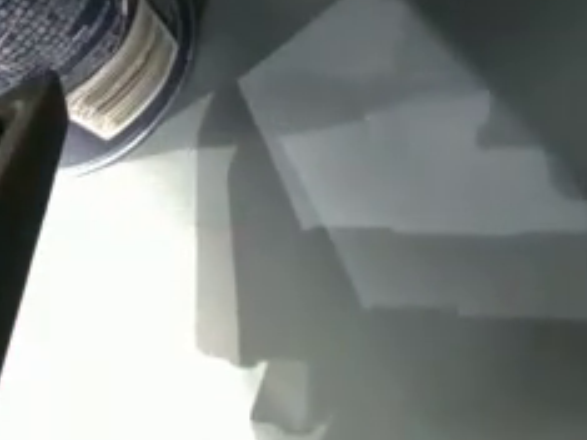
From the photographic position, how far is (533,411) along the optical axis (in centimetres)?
18.8

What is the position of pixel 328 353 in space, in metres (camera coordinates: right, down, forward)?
(0.008, 0.030, 0.192)

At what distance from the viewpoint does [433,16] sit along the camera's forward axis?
0.648 ft

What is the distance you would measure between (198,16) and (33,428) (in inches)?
4.12

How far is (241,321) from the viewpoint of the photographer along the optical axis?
194mm

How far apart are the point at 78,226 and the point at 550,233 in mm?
112

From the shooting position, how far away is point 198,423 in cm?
19.3

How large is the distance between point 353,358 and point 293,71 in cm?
7.0

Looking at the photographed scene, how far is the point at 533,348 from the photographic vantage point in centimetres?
18.9

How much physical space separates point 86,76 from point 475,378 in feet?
0.357

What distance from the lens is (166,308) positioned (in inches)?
7.72

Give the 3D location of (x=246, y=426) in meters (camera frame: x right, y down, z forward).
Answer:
(-0.011, 0.046, 0.192)

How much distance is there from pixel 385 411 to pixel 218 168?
0.068 meters

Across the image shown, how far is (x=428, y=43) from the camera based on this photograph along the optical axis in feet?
0.646

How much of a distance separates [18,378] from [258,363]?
0.183 feet

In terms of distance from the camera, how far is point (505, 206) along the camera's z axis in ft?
0.631

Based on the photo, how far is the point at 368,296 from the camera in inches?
7.58

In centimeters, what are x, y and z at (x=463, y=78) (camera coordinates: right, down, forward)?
(4.2, -3.5, 19.6)
